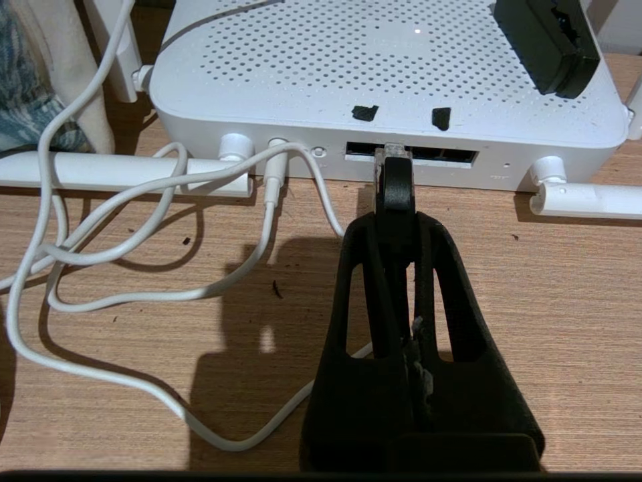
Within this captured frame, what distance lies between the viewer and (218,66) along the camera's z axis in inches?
7.15

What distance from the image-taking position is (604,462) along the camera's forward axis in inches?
5.55

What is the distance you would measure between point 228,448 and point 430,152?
0.135 meters

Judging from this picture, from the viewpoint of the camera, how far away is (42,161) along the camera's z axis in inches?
6.38

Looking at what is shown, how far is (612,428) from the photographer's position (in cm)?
14.6

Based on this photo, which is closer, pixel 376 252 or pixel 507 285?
pixel 376 252

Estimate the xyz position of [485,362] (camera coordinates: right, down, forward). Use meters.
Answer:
(0.030, 0.022, 0.078)

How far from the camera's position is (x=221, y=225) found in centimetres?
18.6

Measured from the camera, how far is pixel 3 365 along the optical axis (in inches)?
6.19

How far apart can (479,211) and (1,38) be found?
0.185 meters

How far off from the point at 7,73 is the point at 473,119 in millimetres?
166

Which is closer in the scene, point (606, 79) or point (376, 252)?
point (376, 252)

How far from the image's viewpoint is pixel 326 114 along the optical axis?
17.0cm

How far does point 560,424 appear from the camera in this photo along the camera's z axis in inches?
5.80

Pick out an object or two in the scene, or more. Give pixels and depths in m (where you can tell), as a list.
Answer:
- white router (390,74): 0.181 m
- black ethernet cable (394,151)

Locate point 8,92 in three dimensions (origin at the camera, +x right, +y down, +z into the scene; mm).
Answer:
(-106, -51, 159)
